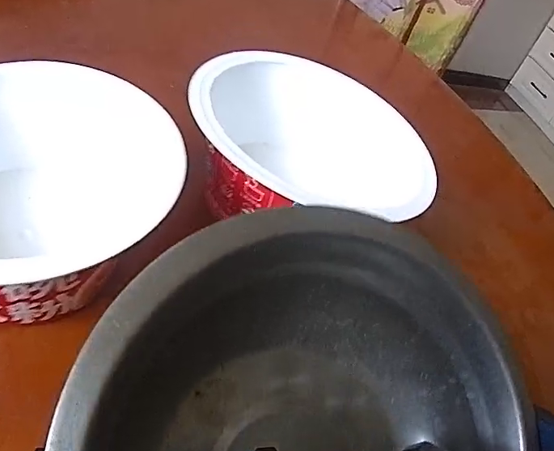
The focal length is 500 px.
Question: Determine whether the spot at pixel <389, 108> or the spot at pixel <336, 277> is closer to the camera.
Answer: The spot at pixel <336, 277>

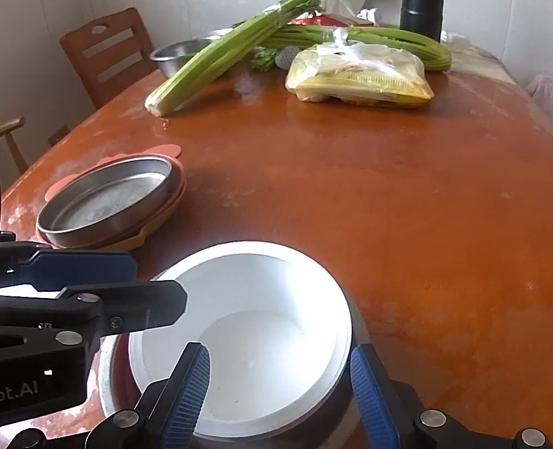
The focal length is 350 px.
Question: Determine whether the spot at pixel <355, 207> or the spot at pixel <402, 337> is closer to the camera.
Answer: The spot at pixel <402, 337>

